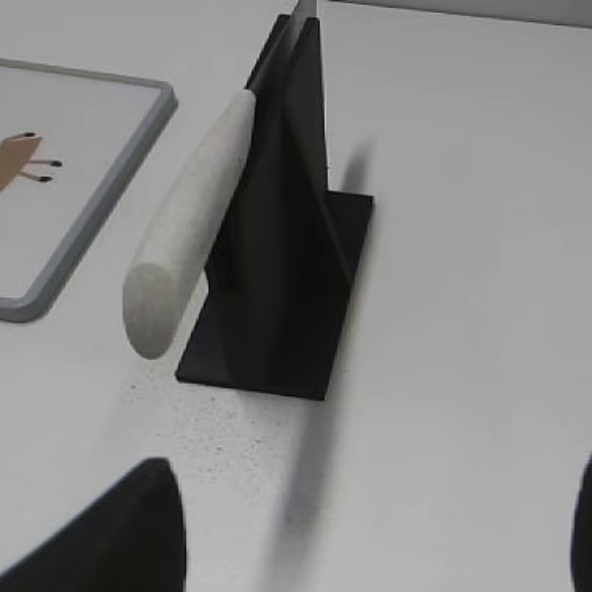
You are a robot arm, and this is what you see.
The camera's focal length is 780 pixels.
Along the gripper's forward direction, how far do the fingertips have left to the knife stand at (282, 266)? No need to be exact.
Approx. 27 centimetres
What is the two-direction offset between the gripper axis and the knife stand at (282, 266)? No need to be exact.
Left 5 centimetres, then down 5 centimetres
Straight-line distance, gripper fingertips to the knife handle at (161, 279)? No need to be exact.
Approx. 15 centimetres
